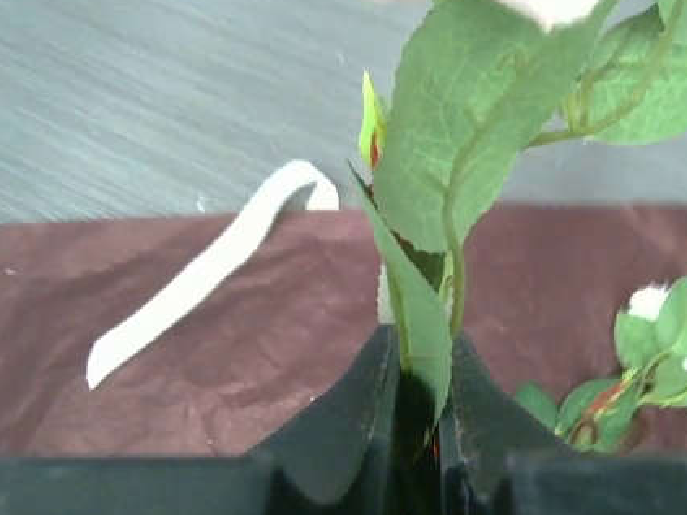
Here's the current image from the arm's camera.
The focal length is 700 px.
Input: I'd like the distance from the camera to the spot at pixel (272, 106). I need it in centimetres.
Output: Depth: 51.5 cm.
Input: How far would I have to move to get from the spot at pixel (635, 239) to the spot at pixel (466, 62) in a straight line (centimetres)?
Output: Just about 39.1 cm.
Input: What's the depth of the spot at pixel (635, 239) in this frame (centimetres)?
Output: Maybe 44.2 cm.
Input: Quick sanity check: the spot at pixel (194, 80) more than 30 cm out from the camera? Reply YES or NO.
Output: YES
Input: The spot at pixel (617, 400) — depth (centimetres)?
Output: Approximately 39.2 cm.
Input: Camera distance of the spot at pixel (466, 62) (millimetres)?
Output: 94 mm from the camera.
